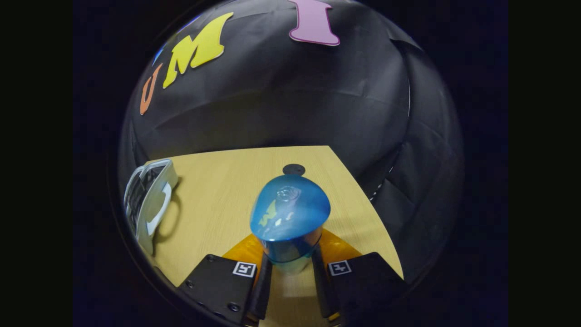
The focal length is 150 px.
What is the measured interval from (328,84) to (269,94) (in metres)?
0.181

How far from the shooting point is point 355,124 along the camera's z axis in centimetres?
43.5

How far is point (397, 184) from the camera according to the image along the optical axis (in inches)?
22.17

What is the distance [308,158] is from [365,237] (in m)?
0.269

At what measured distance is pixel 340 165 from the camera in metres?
0.361

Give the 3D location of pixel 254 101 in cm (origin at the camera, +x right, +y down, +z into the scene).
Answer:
(-11.2, -21.6, 37.6)

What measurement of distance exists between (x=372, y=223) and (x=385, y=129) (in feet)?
1.411

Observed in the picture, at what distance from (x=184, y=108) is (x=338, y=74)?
1.731 ft

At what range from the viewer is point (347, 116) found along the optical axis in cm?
42.0

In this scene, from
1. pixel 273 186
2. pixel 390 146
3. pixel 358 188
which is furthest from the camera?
pixel 390 146

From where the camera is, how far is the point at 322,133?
1.478 ft

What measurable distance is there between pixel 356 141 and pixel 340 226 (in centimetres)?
37.7

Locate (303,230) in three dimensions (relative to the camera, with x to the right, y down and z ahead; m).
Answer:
(0.006, 0.036, 0.065)

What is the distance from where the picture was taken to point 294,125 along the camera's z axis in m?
0.430

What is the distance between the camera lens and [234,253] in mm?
85

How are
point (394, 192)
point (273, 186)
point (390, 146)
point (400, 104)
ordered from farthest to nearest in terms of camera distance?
point (394, 192), point (390, 146), point (400, 104), point (273, 186)

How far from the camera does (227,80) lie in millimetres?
320

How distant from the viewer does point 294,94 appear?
36.8 centimetres

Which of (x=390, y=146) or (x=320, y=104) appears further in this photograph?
(x=390, y=146)

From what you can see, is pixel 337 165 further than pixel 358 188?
Yes

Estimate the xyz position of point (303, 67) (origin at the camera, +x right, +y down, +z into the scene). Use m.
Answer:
(0.033, -0.317, 0.316)

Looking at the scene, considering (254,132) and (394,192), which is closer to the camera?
(254,132)

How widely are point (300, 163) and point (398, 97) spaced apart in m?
0.489
